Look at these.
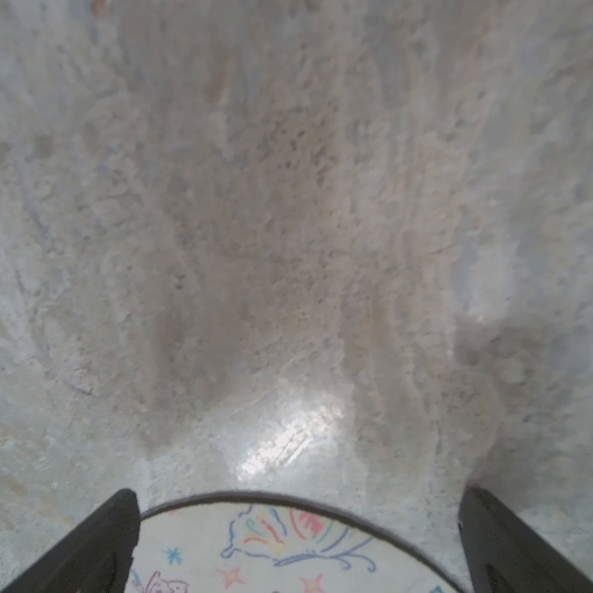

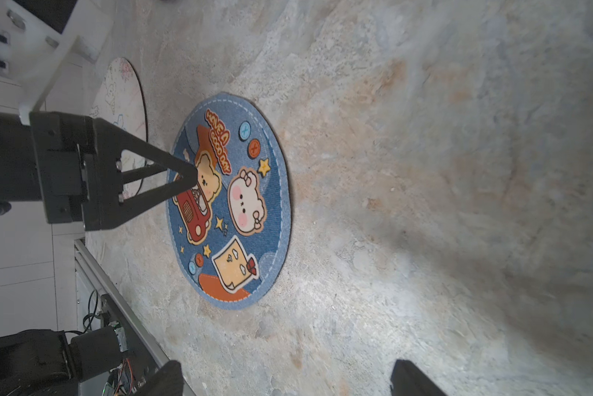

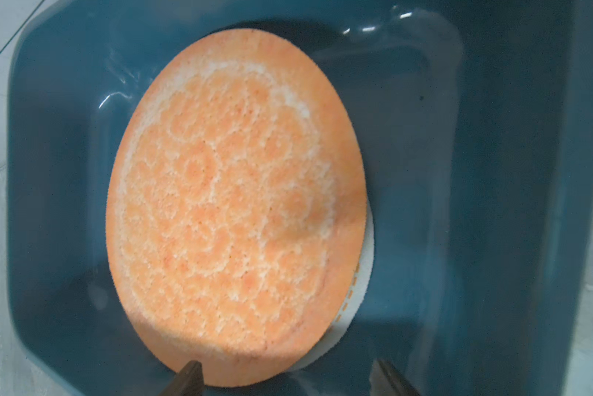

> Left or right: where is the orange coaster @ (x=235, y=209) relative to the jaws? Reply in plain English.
I'm going with left.
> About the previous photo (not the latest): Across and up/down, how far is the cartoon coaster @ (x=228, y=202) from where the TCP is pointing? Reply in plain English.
Shift it 2.2 inches to the left and 0.2 inches up.
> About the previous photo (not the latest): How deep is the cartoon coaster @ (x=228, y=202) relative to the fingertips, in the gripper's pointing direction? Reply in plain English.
Around 5.8 inches to go.
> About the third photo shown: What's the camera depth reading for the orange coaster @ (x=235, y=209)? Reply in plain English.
6.0 inches from the camera.
